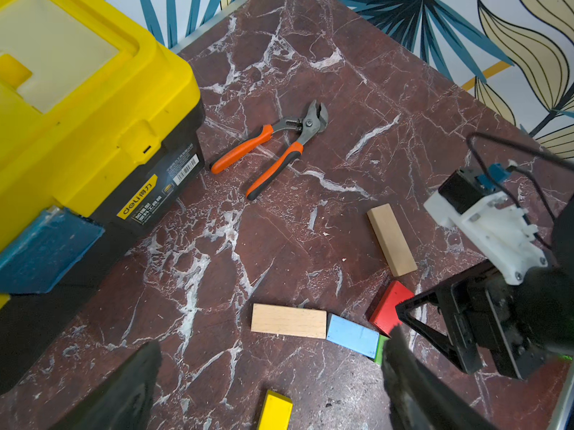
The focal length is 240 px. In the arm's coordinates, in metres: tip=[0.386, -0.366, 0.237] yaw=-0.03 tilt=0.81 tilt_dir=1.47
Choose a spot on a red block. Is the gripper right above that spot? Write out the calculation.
Red block: pixel (384, 318)
Where the gripper would land: (256, 319)
Gap right in the picture ≈ 0.157 m
Gap up in the picture ≈ 0.001 m
Picture right, in the arm's axes = (cos(yaw), sin(yaw)) = (cos(-0.03), sin(-0.03)) = (1.000, -0.030)
Picture up, in the arm's axes = (-sin(yaw), cos(yaw)) = (0.030, 1.000)
Move = gap right × picture right + gap up × picture up = 0.157 × (1.000, -0.030) + 0.001 × (0.030, 1.000) = (0.157, -0.004) m
New position = tip + move = (0.386, -0.366) + (0.157, -0.004) = (0.543, -0.370) m
Length of the move = √(0.157² + (-0.004)²) = 0.157 m
Lined up (within 0.02 m)? 0.157 ≥ 0.02, so no
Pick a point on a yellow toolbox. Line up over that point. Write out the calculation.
Yellow toolbox: pixel (66, 109)
Where the gripper would land: (256, 319)
Gap right in the picture ≈ -0.136 m
Gap up in the picture ≈ 0.134 m
Picture right, in the arm's axes = (cos(yaw), sin(yaw)) = (cos(-0.03), sin(-0.03)) = (1.000, -0.030)
Picture up, in the arm's axes = (-sin(yaw), cos(yaw)) = (0.030, 1.000)
Move = gap right × picture right + gap up × picture up = -0.136 × (1.000, -0.030) + 0.134 × (0.030, 1.000) = (-0.132, 0.138) m
New position = tip + move = (0.386, -0.366) + (-0.132, 0.138) = (0.254, -0.228) m
Length of the move = √((-0.132)² + 0.138²) = 0.191 m
Lined up before moving (within 0.02 m)? 0.191 ≥ 0.02, so no
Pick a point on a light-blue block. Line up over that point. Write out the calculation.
Light-blue block: pixel (350, 335)
Where the gripper would land: (256, 319)
Gap right in the picture ≈ 0.113 m
Gap up in the picture ≈ -0.017 m
Picture right, in the arm's axes = (cos(yaw), sin(yaw)) = (cos(-0.03), sin(-0.03)) = (1.000, -0.030)
Picture up, in the arm's axes = (-sin(yaw), cos(yaw)) = (0.030, 1.000)
Move = gap right × picture right + gap up × picture up = 0.113 × (1.000, -0.030) + (-0.017) × (0.030, 1.000) = (0.112, -0.020) m
New position = tip + move = (0.386, -0.366) + (0.112, -0.020) = (0.498, -0.386) m
Length of the move = √(0.112² + (-0.020)²) = 0.114 m
Lined up before moving (within 0.02 m)? 0.114 ≥ 0.02, so no
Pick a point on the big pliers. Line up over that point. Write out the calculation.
Big pliers: pixel (312, 124)
Where the gripper would land: (256, 319)
Gap right in the picture ≈ 0.081 m
Gap up in the picture ≈ 0.261 m
Picture right, in the arm's axes = (cos(yaw), sin(yaw)) = (cos(-0.03), sin(-0.03)) = (1.000, -0.030)
Picture up, in the arm's axes = (-sin(yaw), cos(yaw)) = (0.030, 1.000)
Move = gap right × picture right + gap up × picture up = 0.081 × (1.000, -0.030) + 0.261 × (0.030, 1.000) = (0.089, 0.259) m
New position = tip + move = (0.386, -0.366) + (0.089, 0.259) = (0.475, -0.107) m
Length of the move = √(0.089² + 0.259²) = 0.274 m
Lined up before moving (within 0.02 m)? 0.274 ≥ 0.02, so no
